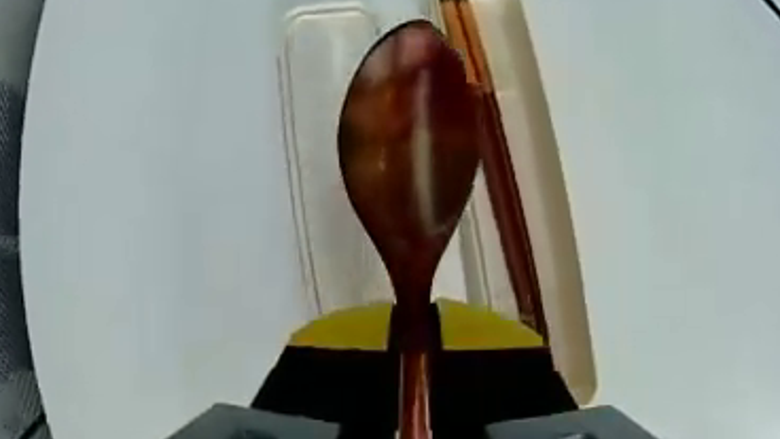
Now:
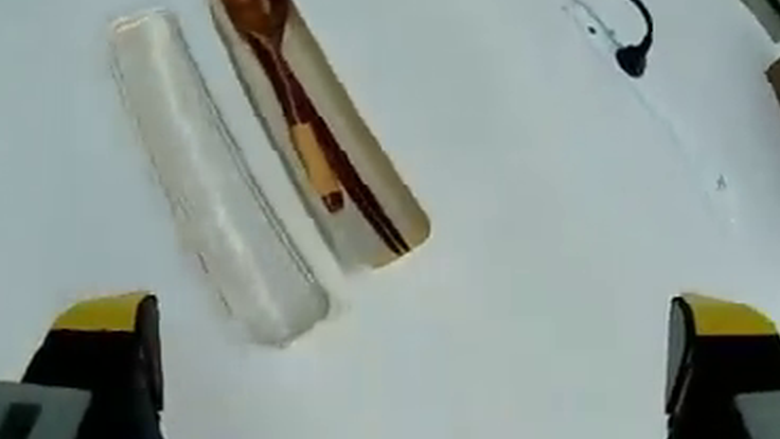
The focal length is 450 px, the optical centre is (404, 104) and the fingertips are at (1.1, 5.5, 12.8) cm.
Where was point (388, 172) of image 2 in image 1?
[571, 287]
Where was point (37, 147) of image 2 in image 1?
[162, 148]
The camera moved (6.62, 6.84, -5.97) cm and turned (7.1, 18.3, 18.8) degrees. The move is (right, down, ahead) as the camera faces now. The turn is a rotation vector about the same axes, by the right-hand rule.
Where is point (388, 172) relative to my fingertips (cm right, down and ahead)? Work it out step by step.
In image 1: (571, 287)
Lens distortion: too large to triangulate
Estimated depth ≈ 26.1 cm
Right of the camera = (x - centre x) × depth / focal length = (388 - 404) × 26.1 / 450 = -0.9 cm
Down from the camera = (y - centre y) × depth / focal length = (172 - 104) × 26.1 / 450 = 3.9 cm
Offset = (right, down, depth) - fingertips = (-0.9, 3.9, 26.1) - (1.1, 5.5, 12.8) = (-2.0, -1.6, 13.3) cm
Would the fingertips close on that exact spot? no
